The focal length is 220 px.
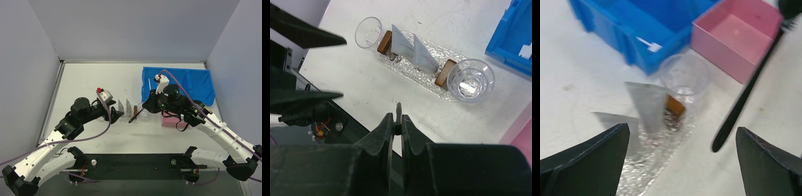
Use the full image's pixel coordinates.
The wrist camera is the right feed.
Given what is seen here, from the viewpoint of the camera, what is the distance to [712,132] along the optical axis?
1.348 feet

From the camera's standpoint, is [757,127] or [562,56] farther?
[562,56]

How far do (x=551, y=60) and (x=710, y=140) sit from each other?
14.44 inches

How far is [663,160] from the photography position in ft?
1.260

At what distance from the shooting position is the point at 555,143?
0.397 metres

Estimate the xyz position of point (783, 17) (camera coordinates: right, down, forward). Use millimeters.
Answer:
(84, -60, 160)

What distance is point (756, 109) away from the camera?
43.6cm

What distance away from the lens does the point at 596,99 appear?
440 mm

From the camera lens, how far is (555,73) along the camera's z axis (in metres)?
0.467

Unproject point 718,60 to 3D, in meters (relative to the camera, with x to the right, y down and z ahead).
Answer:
(0.101, -0.080, 0.463)

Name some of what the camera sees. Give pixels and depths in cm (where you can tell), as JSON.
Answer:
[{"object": "clear tray", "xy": [642, 156]}, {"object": "pink box", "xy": [737, 35], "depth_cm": 52.8}, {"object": "toothbrush", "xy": [746, 97], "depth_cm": 21.8}]

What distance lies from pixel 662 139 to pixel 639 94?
147mm

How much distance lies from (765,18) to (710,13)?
0.137 metres

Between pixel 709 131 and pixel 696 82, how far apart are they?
11.1 cm

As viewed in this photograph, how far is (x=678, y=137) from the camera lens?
405mm

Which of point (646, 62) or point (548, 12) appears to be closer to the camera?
point (646, 62)

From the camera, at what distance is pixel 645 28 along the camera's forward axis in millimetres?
530

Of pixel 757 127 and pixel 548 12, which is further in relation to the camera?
pixel 548 12
